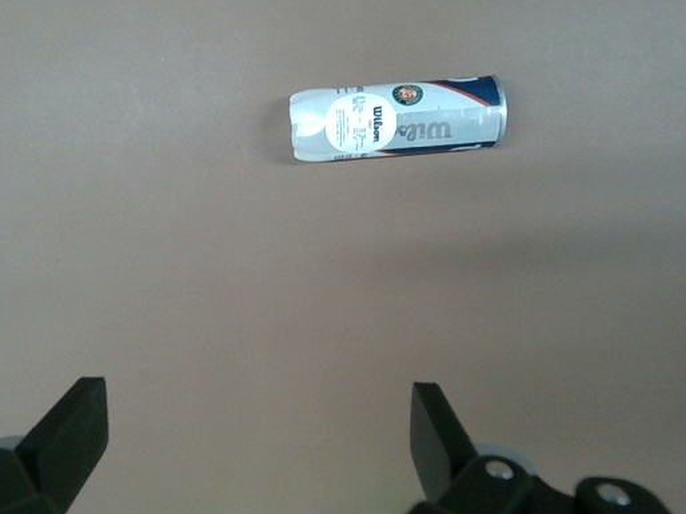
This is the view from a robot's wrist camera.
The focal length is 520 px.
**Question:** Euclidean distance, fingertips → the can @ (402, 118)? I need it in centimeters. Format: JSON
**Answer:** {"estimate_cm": 39.7}

